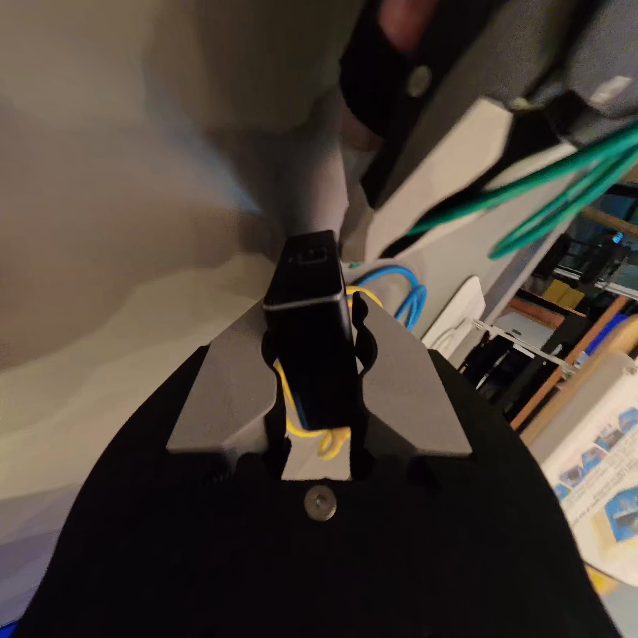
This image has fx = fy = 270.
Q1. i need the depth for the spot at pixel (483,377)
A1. The depth is 2069 mm.

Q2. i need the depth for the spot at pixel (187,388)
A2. The depth is 77 mm.

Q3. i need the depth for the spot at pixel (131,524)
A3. The depth is 50 mm.

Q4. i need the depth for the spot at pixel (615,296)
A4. The depth is 3119 mm.

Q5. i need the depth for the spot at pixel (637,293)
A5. The depth is 2868 mm.

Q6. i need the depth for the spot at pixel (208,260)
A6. The depth is 132 mm.

